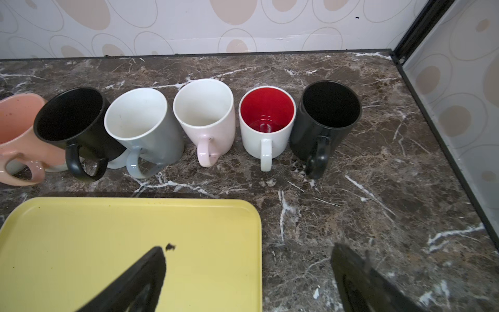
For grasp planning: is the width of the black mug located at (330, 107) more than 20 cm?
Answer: no
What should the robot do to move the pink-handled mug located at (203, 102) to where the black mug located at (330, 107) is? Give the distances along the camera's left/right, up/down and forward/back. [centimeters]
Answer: right 20.1 cm; down 0.5 cm; forward 1.1 cm
